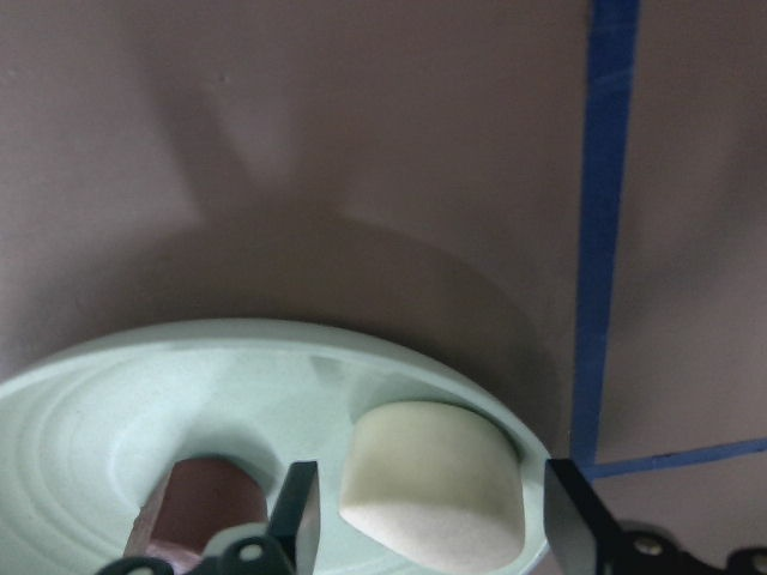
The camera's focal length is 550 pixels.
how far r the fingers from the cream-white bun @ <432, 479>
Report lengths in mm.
Around 12 millimetres, I'd say.
